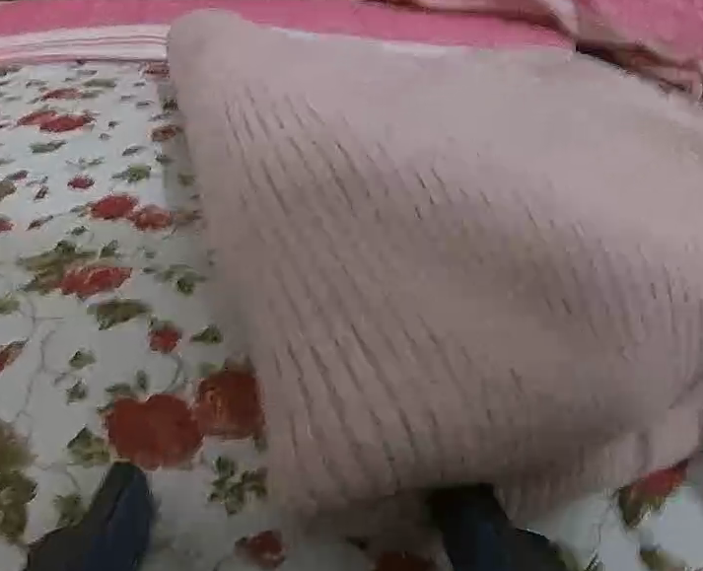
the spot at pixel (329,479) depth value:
96 mm.
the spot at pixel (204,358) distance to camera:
152 mm.
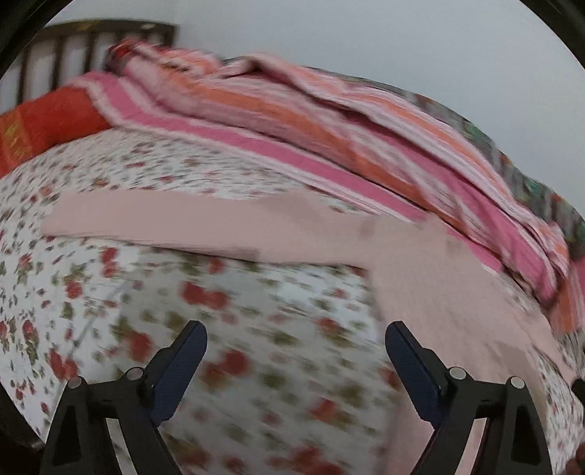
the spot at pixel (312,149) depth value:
476 mm.
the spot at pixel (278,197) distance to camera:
320 mm.
